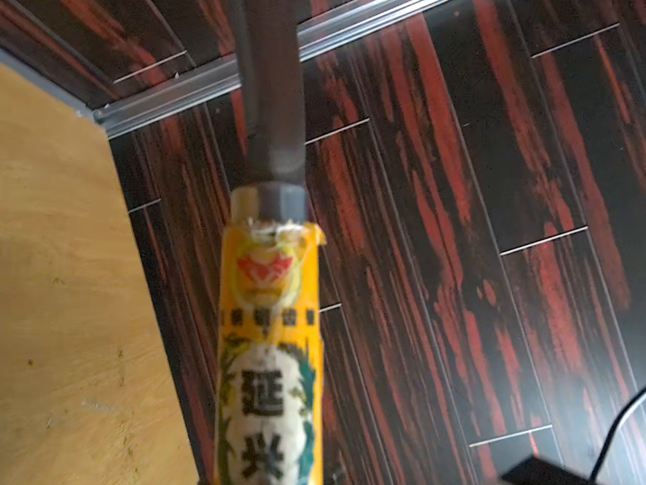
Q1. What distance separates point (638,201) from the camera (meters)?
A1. about 0.612 m

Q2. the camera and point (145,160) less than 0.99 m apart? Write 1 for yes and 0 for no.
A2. 1

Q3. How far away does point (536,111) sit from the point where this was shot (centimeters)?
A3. about 62.1 cm

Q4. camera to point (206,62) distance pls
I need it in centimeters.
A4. about 58.6 cm

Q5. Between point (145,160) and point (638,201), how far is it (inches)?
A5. about 26.8 in

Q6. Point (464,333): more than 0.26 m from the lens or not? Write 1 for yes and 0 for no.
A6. 1

